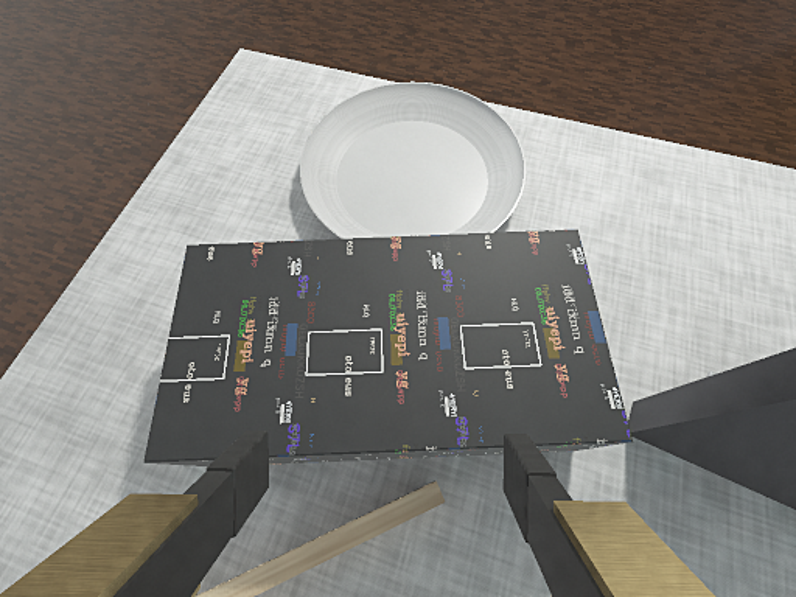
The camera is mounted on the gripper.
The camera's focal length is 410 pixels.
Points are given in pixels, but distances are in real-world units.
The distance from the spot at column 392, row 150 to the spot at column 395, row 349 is 203 millimetres.
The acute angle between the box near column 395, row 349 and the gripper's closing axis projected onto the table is 3°.
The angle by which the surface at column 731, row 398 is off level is 90°.
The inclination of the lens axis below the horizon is 66°.
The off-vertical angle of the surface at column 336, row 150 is 61°.
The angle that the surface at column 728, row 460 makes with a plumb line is 0°.
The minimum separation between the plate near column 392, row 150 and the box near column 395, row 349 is 14 millimetres.
